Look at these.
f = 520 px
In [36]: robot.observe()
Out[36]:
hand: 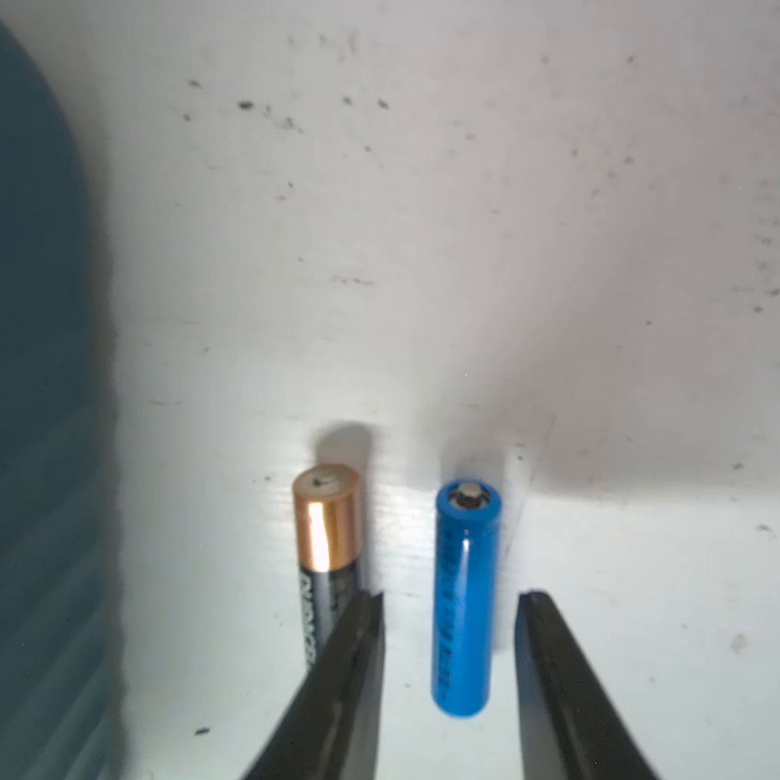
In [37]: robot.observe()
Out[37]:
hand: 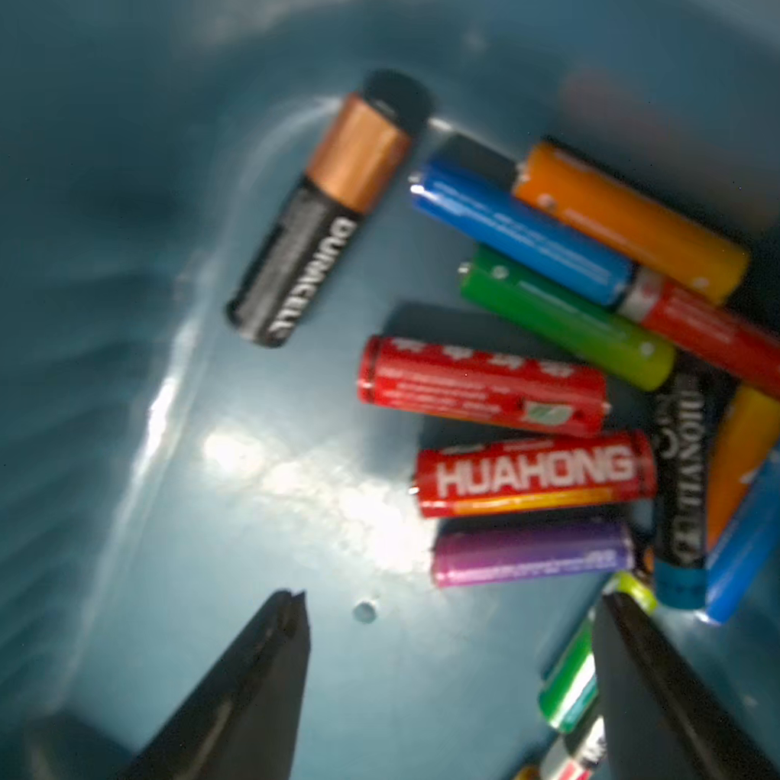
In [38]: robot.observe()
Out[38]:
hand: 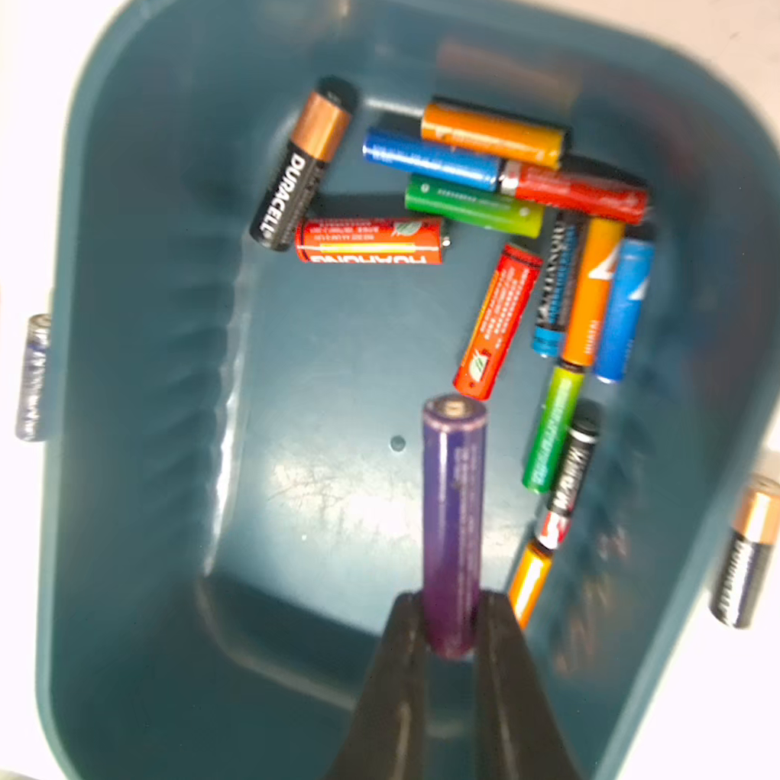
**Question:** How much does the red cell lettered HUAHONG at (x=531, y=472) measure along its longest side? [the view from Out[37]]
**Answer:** 0.048 meters

